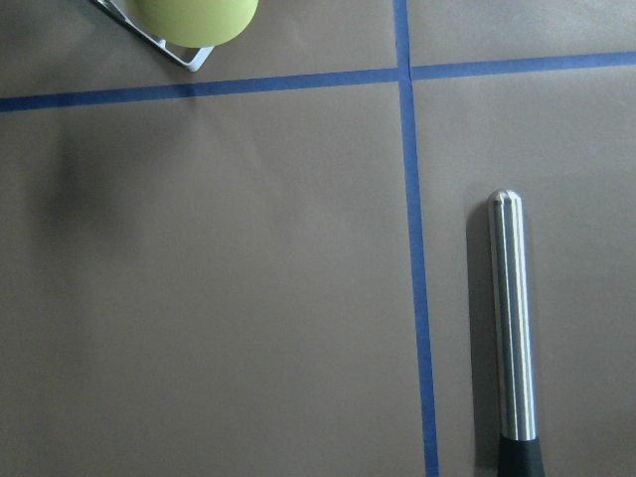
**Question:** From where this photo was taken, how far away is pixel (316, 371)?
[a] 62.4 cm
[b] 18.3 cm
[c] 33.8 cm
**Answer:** c

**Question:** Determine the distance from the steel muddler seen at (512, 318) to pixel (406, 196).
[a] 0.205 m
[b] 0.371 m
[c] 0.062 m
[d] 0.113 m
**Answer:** d

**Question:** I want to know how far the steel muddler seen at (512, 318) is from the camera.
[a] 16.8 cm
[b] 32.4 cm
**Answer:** b

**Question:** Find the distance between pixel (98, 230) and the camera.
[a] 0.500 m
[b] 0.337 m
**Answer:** b

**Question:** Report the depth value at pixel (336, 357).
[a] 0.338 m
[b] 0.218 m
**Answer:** a

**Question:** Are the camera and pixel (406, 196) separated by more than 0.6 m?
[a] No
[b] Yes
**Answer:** a

